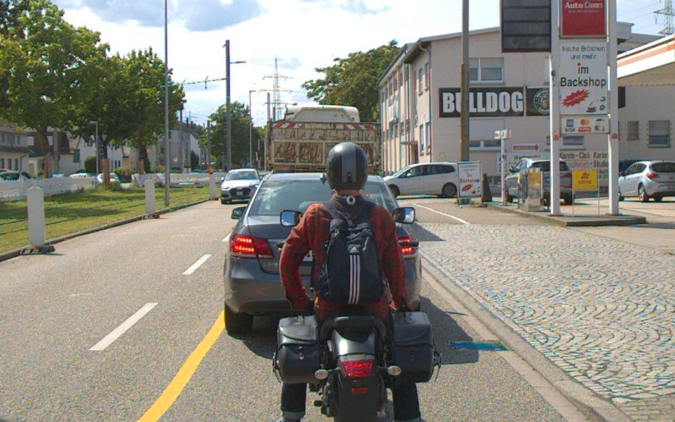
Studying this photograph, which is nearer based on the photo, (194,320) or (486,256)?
(194,320)

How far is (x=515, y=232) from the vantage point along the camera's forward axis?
71.6ft

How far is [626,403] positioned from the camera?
6395 millimetres

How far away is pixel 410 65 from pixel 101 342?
52.2 meters

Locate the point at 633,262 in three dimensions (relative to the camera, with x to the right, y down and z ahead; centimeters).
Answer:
(441, 73, 1494)

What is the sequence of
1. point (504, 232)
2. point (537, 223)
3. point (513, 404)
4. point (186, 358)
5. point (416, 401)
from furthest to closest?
1. point (537, 223)
2. point (504, 232)
3. point (186, 358)
4. point (513, 404)
5. point (416, 401)

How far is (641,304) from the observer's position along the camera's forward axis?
1068cm

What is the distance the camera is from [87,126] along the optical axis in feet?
244

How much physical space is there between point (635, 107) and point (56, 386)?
188 ft

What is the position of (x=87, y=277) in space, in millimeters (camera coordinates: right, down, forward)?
(-3651, 926, 14712)

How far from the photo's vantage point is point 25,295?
1271 cm

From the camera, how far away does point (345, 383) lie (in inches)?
191

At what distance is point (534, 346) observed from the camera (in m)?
8.70

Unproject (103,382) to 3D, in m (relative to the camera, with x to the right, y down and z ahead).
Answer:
(-1.71, 1.19, 7.36)

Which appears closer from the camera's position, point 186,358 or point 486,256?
point 186,358

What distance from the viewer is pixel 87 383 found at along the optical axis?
7.24m

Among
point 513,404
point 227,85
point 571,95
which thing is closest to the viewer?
point 513,404

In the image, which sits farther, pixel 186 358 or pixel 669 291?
pixel 669 291

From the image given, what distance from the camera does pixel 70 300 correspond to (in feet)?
39.4

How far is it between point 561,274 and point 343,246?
9.25 m

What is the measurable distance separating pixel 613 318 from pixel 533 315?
2.93ft

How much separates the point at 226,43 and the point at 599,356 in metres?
63.9

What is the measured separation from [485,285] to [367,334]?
8001mm
